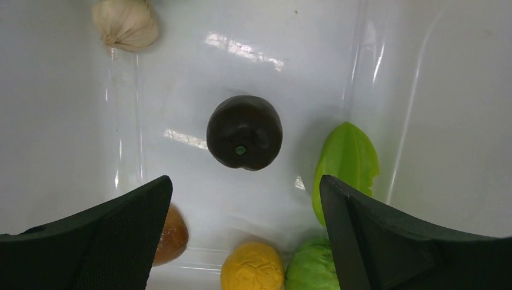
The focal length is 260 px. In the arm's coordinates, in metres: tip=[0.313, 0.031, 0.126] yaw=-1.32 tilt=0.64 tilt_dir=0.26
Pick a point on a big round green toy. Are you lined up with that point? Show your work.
Big round green toy: at (311, 270)
Where the gripper would land if lowered vertically: (248, 156)
Error right in the picture: about 0.056 m
Error up in the picture: about -0.108 m
Picture right, in the arm's axes = (cos(yaw), sin(yaw)) = (cos(-1.32), sin(-1.32)) = (0.248, -0.969)
Picture up, in the arm's axes = (-sin(yaw), cos(yaw)) = (0.969, 0.248)
Move = error right * picture right + error up * picture up = 0.056 * (0.248, -0.969) + (-0.108) * (0.969, 0.248) = (-0.091, -0.081) m
New position = tip + move = (0.313, 0.031) + (-0.091, -0.081) = (0.222, -0.050) m
Distance to move = sqrt((-0.091)^2 + (-0.081)^2) = 0.122 m
Lined up (within 0.02 m)? 0.122 >= 0.02, so no
